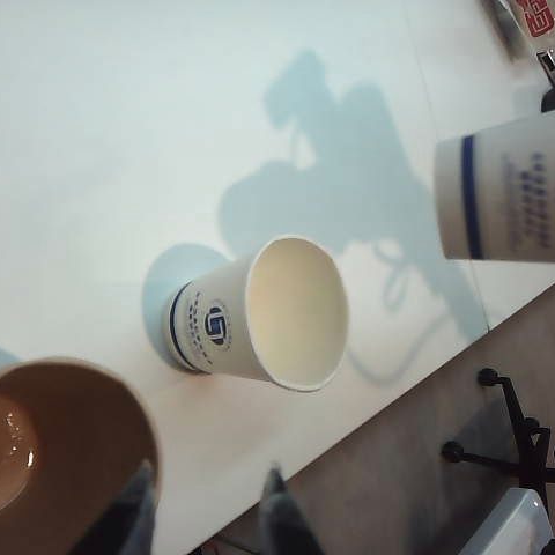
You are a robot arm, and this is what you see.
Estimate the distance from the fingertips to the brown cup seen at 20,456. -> 17.6 cm
